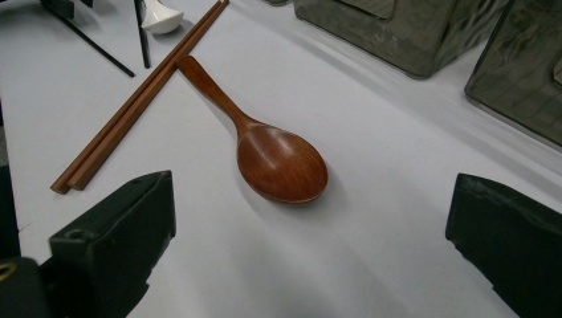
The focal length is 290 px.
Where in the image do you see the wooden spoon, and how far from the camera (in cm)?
(269, 149), 15.7 cm

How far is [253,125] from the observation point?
0.180m

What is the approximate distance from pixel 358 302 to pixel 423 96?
5.56 inches

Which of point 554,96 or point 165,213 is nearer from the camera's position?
point 165,213

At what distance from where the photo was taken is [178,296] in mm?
132

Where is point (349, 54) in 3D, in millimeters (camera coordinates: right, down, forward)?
(55, -84, 232)

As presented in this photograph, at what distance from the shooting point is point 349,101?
0.199 metres

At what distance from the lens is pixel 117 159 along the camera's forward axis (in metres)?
0.190

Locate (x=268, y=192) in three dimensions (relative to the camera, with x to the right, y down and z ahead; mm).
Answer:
(-6, 18, 150)

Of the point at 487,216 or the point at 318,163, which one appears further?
the point at 318,163

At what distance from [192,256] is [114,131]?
11.2cm

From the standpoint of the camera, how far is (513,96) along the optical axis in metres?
0.164

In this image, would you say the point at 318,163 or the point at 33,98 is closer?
the point at 318,163

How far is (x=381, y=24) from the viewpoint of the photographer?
0.203m

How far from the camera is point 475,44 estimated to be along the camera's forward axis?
8.56 inches

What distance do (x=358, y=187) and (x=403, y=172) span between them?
0.089 feet

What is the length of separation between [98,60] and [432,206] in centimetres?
30.6

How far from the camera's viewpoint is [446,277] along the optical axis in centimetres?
12.4
